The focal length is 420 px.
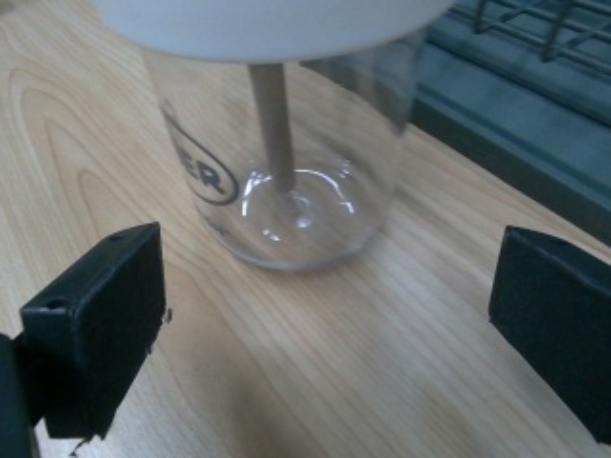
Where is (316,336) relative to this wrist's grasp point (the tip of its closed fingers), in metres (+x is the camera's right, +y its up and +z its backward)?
(0.000, -0.028, -0.019)

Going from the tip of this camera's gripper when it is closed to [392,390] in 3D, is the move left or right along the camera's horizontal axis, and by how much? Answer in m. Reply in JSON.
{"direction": "right", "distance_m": 0.022}

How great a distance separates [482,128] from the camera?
17.0 cm

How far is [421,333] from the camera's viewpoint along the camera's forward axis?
13.1 centimetres

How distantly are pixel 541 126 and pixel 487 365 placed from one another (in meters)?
0.10

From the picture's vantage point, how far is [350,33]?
0.07 meters

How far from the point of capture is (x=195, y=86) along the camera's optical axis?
0.09 metres

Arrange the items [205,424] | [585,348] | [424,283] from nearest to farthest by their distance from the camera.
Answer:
[585,348] < [205,424] < [424,283]

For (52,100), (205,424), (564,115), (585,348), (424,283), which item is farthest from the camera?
(52,100)

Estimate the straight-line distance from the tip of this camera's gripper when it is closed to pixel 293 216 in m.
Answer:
0.01

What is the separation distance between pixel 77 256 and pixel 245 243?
0.238ft

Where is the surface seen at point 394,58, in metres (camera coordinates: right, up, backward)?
(0.019, 0.036, -0.089)

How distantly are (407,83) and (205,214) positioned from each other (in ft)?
0.23

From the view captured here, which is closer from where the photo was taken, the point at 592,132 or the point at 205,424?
the point at 205,424

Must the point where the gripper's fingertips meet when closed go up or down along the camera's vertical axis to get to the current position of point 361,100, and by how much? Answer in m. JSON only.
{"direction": "up", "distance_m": 0.035}

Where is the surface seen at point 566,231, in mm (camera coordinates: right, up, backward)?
(94, -1, -154)

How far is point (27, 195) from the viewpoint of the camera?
0.17m

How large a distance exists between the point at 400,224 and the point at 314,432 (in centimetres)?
8.0

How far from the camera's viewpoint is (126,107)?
0.21 metres

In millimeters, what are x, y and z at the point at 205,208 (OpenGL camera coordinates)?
(-31, 6, -125)

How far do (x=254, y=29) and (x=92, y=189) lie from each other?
133 millimetres

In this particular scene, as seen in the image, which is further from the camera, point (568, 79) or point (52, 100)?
point (52, 100)

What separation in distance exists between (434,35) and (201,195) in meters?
0.15

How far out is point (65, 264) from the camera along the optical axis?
151 millimetres

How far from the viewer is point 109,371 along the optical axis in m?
0.07

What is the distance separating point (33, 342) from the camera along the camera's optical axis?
60 millimetres
